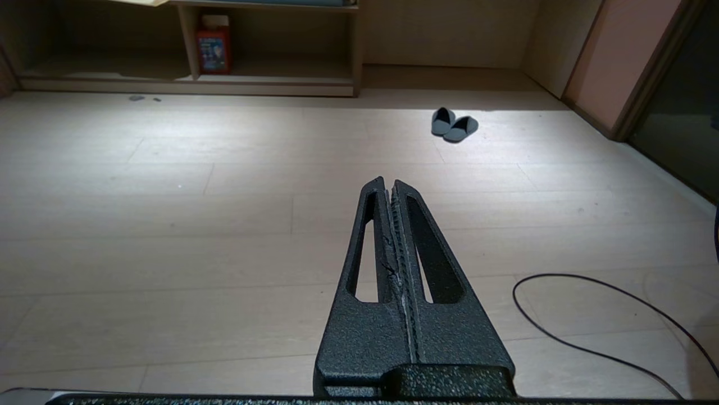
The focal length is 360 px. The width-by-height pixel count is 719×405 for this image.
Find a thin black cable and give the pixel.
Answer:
[557,275]

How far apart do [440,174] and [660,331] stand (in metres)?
0.788

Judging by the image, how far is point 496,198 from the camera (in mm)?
1281

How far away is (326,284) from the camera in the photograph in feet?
3.083

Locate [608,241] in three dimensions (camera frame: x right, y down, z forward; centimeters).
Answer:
(78.8, 11.5, 114.3)

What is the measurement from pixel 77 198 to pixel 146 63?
104.5cm

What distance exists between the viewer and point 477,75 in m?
2.299

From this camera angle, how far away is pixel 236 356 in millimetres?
768

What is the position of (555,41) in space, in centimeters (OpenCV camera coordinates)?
(112.4, -94.2, 207.0)

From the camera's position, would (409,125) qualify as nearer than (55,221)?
No

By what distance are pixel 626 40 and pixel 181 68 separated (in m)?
2.127

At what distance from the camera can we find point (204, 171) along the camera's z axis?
1290 millimetres

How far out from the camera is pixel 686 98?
56.31 inches

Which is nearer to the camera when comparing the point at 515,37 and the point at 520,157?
the point at 520,157

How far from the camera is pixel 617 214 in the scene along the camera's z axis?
1.254 metres

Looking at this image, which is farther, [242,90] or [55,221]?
[242,90]

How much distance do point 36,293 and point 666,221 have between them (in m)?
1.879

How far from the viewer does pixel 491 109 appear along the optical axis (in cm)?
189.9
